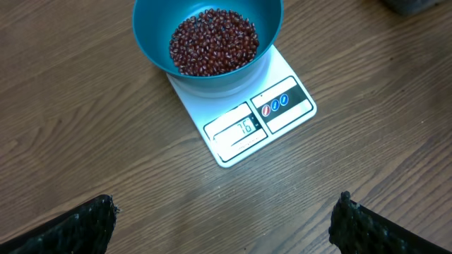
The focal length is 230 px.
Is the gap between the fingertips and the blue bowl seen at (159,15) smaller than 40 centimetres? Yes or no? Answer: Yes.
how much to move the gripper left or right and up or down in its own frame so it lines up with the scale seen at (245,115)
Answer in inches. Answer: 1.0 inches to the right and 1.9 inches down.
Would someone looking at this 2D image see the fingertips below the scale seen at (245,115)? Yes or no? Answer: Yes.
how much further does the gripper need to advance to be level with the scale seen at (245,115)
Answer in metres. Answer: 0.211 metres.
